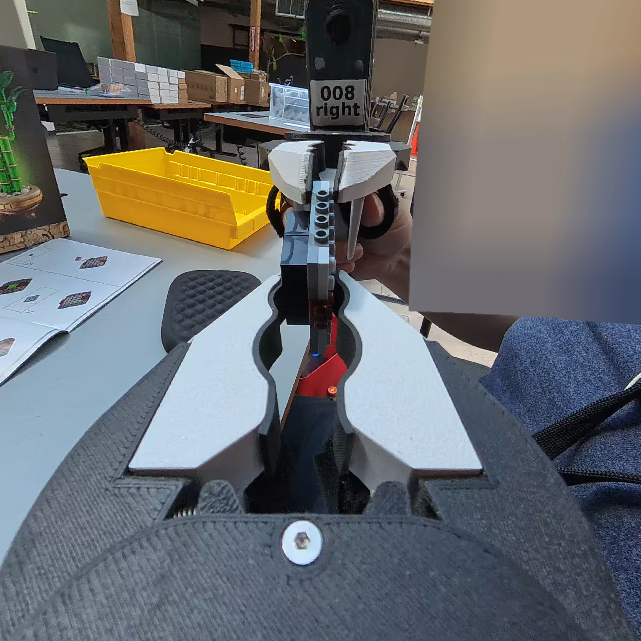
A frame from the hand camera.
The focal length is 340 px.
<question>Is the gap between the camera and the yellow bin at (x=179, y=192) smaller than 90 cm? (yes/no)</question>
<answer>yes</answer>
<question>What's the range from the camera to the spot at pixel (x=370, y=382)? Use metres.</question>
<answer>About 0.083 m.</answer>
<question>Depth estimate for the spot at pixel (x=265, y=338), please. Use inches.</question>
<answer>Depth: 3.9 in.</answer>
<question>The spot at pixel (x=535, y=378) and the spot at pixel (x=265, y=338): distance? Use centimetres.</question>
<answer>Around 19.0 cm.</answer>
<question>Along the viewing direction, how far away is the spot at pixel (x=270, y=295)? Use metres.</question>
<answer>It's roughly 0.116 m from the lens.</answer>
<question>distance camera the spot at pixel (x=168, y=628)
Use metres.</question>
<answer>That's 0.044 m.</answer>
